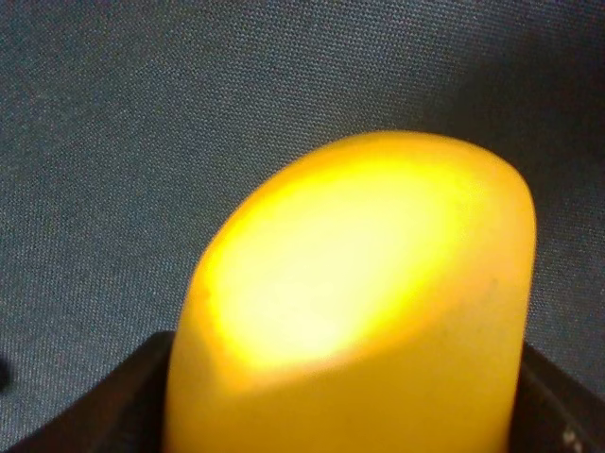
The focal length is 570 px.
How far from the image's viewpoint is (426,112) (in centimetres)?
25.1

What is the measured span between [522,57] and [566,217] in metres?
0.08

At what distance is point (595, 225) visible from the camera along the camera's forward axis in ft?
0.89

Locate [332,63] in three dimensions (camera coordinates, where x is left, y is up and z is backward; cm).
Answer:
(-1.3, 6.8, -24.4)

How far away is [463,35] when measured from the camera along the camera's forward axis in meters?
0.24

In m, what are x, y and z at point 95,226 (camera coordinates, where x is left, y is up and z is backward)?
(0.095, -0.001, -0.265)

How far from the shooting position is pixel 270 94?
0.25 meters

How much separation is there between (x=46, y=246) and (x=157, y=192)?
5.8 cm

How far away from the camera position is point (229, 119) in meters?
0.25

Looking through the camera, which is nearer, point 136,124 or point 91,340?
point 136,124

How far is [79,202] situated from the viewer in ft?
0.86

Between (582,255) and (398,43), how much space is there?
5.29 inches

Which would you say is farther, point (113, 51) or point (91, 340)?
point (91, 340)

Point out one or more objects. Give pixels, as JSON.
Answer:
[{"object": "mango", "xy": [359, 302]}]

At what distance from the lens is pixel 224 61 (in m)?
0.24

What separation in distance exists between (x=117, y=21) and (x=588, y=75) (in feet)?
0.65

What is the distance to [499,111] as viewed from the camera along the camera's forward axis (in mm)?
252
